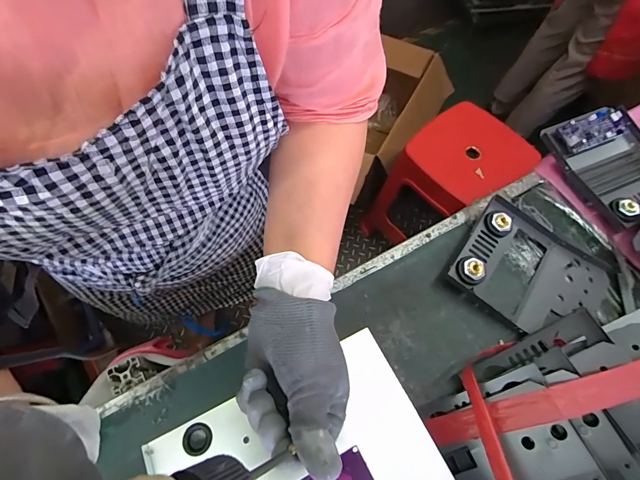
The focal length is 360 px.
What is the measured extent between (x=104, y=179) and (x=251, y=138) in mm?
94

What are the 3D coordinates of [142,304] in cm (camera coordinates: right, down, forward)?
(-27.3, 9.9, 54.8)

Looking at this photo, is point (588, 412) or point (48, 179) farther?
point (588, 412)

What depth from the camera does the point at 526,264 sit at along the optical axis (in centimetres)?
48.9

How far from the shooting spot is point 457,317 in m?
0.462

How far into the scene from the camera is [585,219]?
1.708 feet

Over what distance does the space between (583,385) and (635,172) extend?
0.457 m

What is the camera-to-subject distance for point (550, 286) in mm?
479

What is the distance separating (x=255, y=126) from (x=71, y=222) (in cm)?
12.2

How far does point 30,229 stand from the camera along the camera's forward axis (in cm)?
19.7

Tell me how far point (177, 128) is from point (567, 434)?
40.6cm

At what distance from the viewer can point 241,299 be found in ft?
2.336

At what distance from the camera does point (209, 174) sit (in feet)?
0.816

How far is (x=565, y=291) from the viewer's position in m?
0.476

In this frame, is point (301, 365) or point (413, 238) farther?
point (413, 238)

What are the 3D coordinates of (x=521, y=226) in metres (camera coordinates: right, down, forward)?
(0.287, -0.020, 0.508)

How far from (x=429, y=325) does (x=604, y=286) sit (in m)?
0.247

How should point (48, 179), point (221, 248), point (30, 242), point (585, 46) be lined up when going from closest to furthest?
point (48, 179) → point (30, 242) → point (221, 248) → point (585, 46)

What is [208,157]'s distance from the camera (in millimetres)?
231

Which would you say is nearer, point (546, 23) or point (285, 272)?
point (285, 272)

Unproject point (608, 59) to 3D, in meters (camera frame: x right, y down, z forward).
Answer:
(0.804, -0.504, 0.994)

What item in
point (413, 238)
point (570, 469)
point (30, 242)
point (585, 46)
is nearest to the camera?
point (30, 242)

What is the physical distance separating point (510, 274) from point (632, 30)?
95.7 cm
